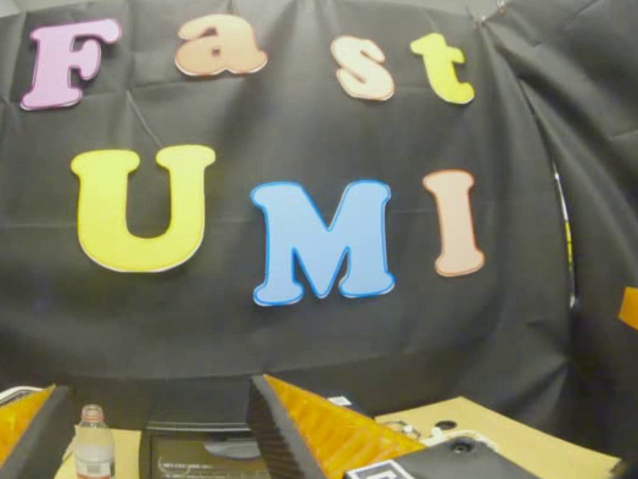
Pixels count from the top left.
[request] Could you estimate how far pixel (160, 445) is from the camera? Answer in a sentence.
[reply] From the lens, pixel (160, 445) is about 51 centimetres away.
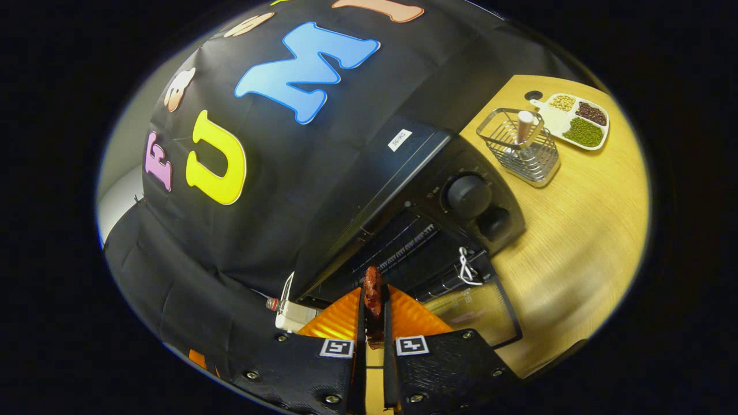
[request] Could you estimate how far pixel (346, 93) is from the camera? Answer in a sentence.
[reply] From the lens, pixel (346, 93) is about 36 centimetres away.
